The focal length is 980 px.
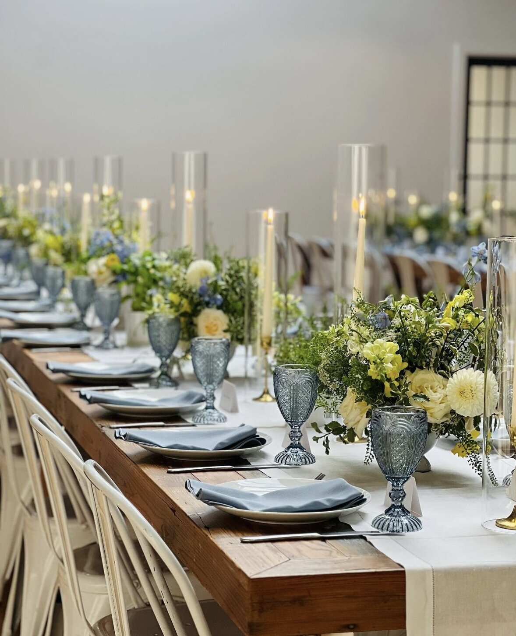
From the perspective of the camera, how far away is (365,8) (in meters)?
9.70

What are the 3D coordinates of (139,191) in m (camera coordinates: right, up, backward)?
(-1.09, 1.15, -8.92)

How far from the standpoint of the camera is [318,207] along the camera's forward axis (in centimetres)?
966

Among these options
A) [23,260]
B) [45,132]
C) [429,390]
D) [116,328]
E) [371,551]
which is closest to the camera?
[371,551]

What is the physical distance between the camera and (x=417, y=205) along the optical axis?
947 cm

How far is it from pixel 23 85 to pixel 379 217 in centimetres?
599

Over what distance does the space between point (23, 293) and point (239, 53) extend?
546 centimetres

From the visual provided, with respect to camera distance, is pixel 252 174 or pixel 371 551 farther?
pixel 252 174

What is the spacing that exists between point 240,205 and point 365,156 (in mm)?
7166

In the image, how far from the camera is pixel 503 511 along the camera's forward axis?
4.37ft

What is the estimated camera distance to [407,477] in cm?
133

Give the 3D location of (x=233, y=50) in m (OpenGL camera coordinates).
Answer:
(-0.23, 2.52, -9.20)

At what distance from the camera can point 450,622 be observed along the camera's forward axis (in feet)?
3.84

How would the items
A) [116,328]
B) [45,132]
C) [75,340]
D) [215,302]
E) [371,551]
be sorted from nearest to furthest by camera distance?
[371,551]
[215,302]
[75,340]
[116,328]
[45,132]

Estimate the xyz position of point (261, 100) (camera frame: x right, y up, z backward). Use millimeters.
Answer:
(36, 2084, -9336)

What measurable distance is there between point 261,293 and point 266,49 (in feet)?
24.6

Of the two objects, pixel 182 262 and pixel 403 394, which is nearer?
pixel 403 394

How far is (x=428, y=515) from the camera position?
1.38m

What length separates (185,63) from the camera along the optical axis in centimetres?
901

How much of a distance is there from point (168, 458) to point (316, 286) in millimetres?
6684

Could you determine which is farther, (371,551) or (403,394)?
(403,394)

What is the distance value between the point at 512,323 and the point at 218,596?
1.73 ft

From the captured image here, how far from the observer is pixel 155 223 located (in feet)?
11.7
